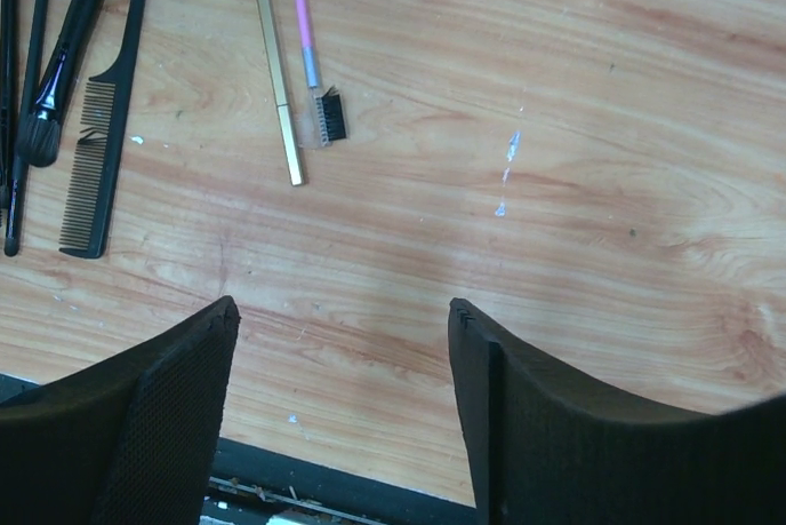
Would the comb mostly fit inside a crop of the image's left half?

yes

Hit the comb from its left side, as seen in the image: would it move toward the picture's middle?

yes

